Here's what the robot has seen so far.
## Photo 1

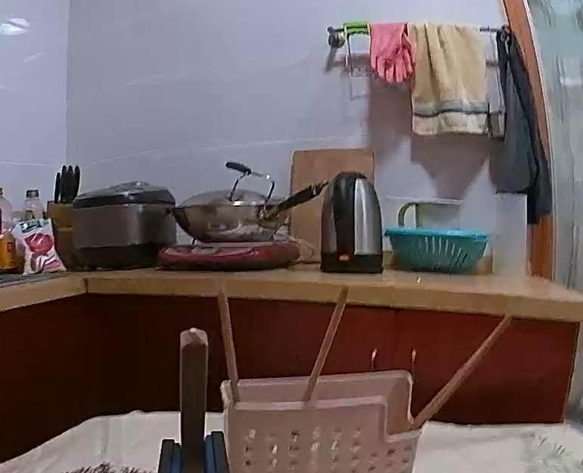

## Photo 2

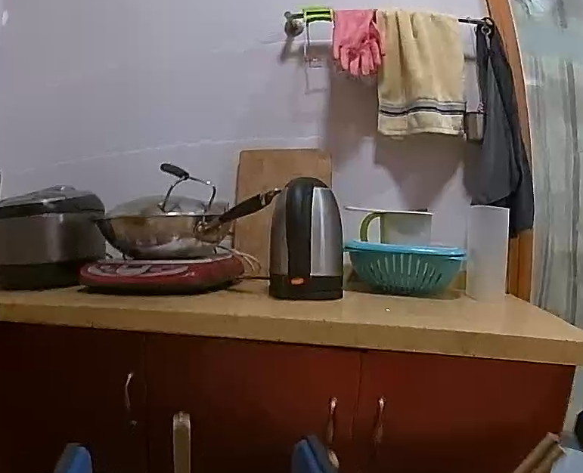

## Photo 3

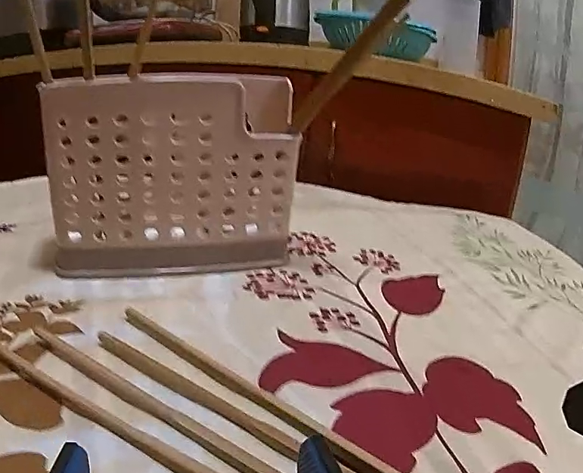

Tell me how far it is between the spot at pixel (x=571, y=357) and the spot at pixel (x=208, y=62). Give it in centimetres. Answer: 69.9 cm.
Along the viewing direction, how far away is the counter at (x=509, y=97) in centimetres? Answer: 69.0 cm.
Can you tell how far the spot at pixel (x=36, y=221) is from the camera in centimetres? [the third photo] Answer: 42.5 cm.
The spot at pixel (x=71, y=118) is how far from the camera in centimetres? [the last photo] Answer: 27.8 cm.
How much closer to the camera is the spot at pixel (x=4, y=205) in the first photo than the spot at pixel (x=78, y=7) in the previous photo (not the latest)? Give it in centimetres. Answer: 18.3 cm.
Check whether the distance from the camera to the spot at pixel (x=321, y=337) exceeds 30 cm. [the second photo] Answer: Yes.
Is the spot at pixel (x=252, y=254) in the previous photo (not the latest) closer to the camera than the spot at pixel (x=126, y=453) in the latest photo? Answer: No.
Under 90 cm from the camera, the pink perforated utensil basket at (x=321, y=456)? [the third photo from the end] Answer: Yes.
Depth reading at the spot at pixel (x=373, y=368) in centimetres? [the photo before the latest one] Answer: 68.9 cm.
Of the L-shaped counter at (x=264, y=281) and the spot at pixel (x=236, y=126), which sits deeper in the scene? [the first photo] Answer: The spot at pixel (x=236, y=126).
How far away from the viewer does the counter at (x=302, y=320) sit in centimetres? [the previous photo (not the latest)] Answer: 69.9 cm.
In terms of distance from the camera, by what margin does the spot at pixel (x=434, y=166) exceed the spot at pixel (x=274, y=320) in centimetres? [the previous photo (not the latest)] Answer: 51.8 cm.
